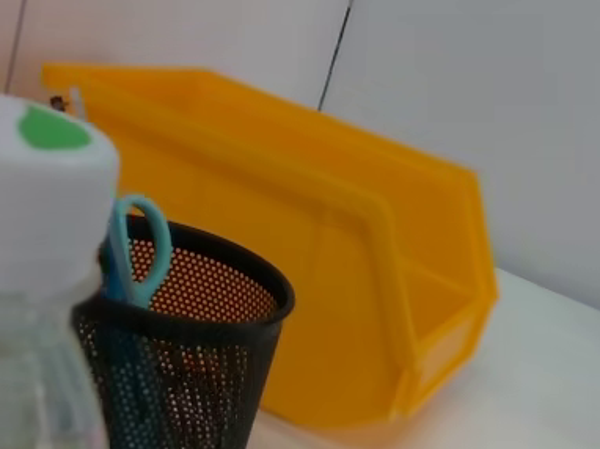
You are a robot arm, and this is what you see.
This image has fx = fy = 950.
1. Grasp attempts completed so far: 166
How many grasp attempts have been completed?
166 grasp attempts
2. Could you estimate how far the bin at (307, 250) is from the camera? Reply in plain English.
16.3in or so.
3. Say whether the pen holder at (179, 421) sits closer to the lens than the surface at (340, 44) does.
Yep.
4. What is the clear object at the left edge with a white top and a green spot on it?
A bottle
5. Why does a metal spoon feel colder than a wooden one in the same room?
Metal conducts heat away from your hand faster than wood does, so it feels colder even at the same temperature.
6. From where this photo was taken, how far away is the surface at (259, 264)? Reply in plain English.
That's 13.3in.
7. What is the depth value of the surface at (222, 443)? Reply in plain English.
I'd say 12.0in.
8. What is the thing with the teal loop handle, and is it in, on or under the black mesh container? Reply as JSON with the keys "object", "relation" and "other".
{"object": "scissors", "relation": "in", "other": "black mesh container"}
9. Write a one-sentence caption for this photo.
A black mesh cup holding teal-handled scissors stands in front of a large yellow-orange plastic bin, with a white-capped bottle at the left.
